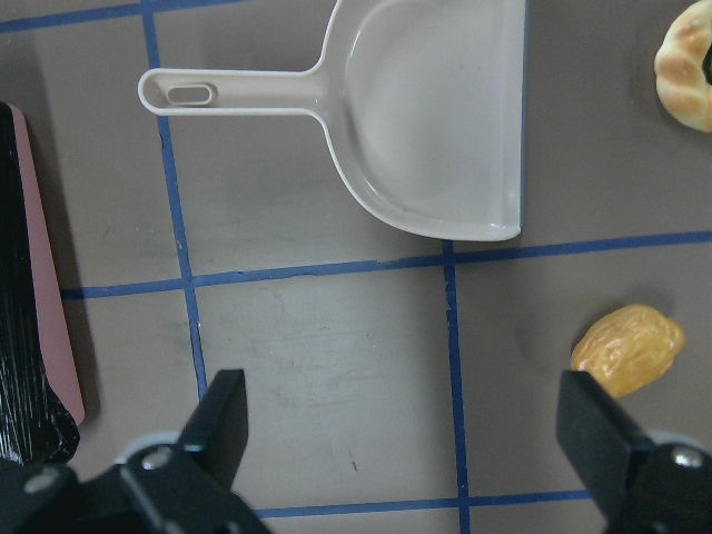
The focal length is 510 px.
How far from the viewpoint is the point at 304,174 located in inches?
17.87

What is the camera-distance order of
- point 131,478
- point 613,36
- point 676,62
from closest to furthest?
point 131,478 → point 676,62 → point 613,36

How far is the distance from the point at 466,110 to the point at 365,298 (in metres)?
0.187

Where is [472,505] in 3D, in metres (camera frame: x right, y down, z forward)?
(0.104, 0.224, 0.480)

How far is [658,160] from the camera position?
450mm

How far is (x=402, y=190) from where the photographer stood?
45.3cm

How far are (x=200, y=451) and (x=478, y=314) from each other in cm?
38.5

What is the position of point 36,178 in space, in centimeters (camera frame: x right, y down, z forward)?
(-29.1, -7.8, 46.0)

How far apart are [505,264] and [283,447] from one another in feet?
0.863

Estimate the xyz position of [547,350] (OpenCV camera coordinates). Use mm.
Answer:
(169, 77, 464)

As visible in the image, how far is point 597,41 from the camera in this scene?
17.43 inches

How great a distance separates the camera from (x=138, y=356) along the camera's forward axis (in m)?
0.474

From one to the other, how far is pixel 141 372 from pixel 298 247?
187 mm

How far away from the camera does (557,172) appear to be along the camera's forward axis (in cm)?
45.2

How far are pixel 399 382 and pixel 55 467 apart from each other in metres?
0.394

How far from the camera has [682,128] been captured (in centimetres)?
44.7

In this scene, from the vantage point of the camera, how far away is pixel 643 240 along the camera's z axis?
455 millimetres

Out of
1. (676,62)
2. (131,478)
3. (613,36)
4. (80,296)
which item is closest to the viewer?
(131,478)

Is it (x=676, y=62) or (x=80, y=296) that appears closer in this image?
(x=676, y=62)

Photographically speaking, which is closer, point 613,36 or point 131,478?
point 131,478

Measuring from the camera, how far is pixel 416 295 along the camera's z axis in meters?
0.464

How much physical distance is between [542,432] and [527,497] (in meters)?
0.064
